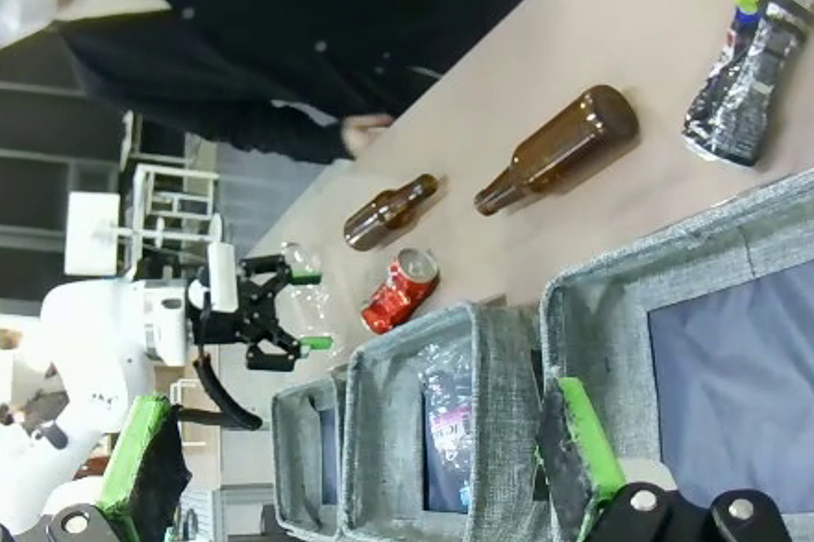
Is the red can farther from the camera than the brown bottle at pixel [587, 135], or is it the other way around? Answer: The red can
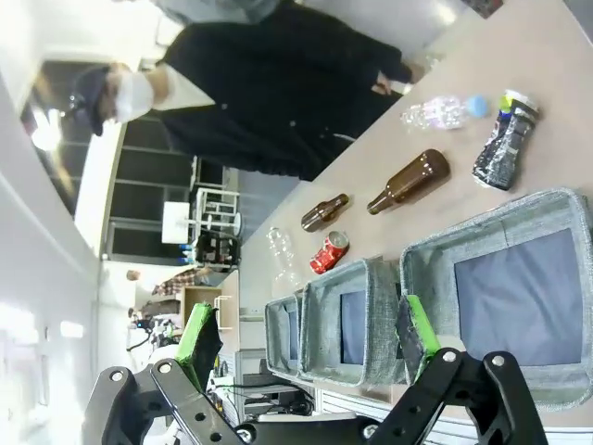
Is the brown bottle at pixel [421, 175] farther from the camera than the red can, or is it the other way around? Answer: The red can
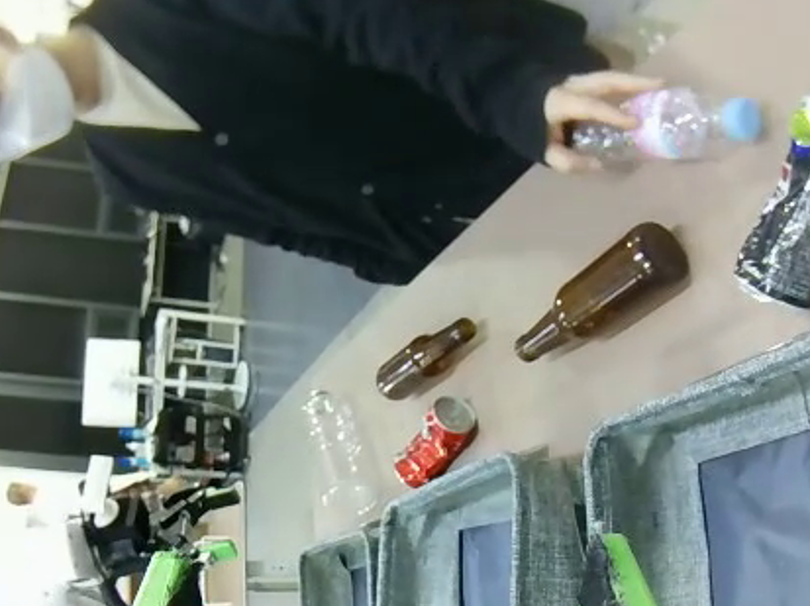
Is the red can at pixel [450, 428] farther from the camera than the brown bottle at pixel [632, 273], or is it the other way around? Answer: The red can
